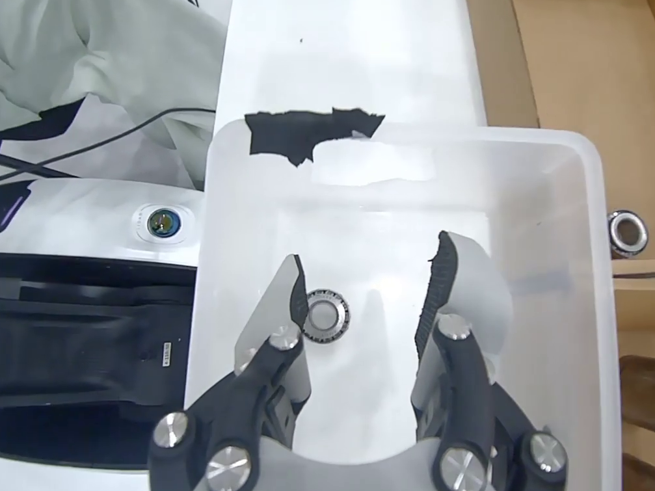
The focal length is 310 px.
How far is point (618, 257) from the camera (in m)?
0.234
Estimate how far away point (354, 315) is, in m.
0.231
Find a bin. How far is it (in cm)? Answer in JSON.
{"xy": [594, 186], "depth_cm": 15.0}
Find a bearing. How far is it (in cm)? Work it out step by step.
Position in the image: (324, 315)
Opposite edges: (324, 343), (330, 290)
Apparent size = sqrt((330 - 324)**2 + (343 - 290)**2) = 53 px
Real size ~ 3.7 cm
Depth = focal length * real size / apparent size = 310 * 3.7 / 53 = 21.6 cm
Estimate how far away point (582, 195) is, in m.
0.153
